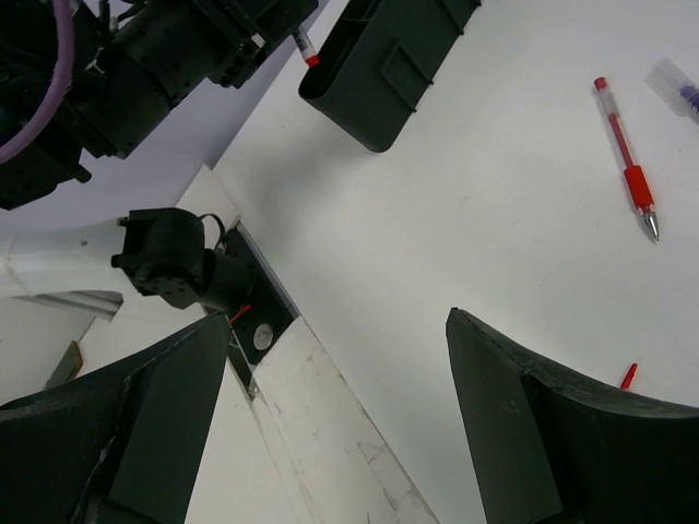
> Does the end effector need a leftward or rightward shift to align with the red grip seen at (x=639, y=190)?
Going by the photo, right.
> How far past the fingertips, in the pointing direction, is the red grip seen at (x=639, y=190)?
13.3 centimeters forward.
